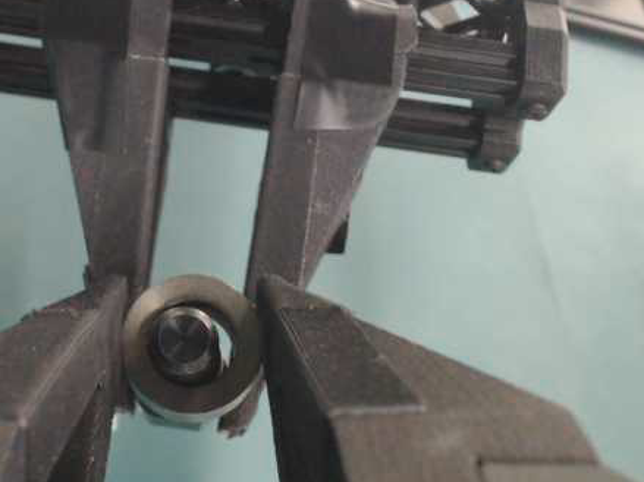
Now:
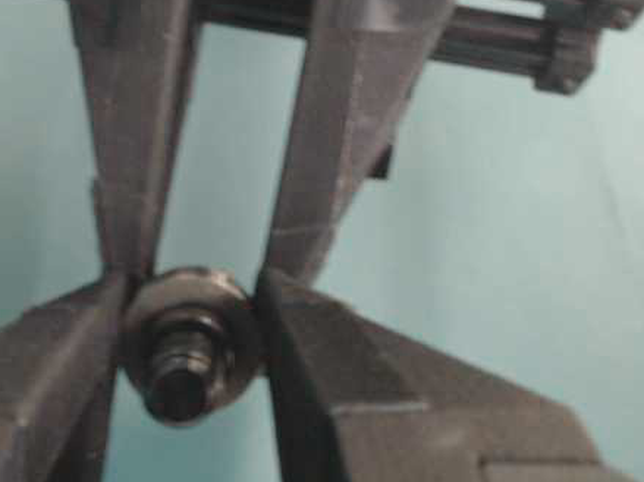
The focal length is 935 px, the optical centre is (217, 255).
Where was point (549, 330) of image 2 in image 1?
hidden
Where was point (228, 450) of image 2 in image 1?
out of view
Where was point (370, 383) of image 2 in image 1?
on the gripper
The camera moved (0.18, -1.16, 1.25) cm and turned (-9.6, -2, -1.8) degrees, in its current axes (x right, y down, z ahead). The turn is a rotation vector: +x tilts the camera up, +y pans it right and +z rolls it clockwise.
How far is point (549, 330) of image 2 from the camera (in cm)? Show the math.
Match in image 1: hidden, so can't triangulate
Estimated depth ≈ 23.3 cm
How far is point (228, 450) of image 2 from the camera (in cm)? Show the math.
Match in image 1: out of view, so can't triangulate
Estimated depth ≈ 19.6 cm
